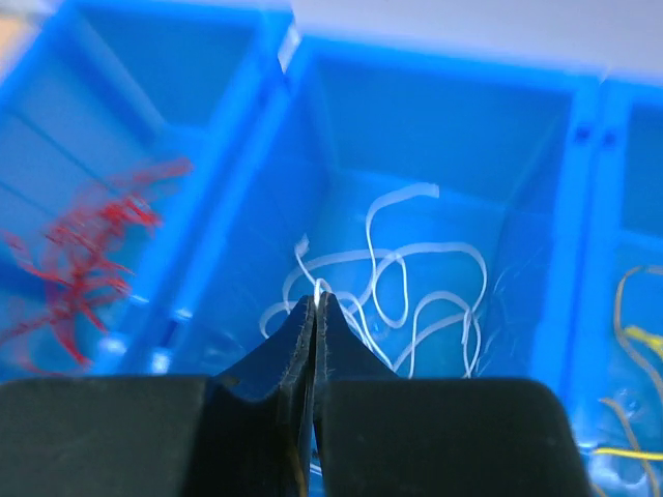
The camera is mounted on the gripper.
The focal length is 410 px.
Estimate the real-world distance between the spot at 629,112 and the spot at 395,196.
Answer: 5.6 inches
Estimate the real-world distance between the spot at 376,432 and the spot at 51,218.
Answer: 12.0 inches
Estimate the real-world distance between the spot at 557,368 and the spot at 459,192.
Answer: 6.3 inches
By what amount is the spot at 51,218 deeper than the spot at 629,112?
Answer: 3.5 inches
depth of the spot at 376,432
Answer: 1.2 inches
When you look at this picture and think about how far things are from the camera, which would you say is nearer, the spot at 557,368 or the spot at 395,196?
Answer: The spot at 557,368
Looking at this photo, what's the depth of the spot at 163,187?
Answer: 12.2 inches
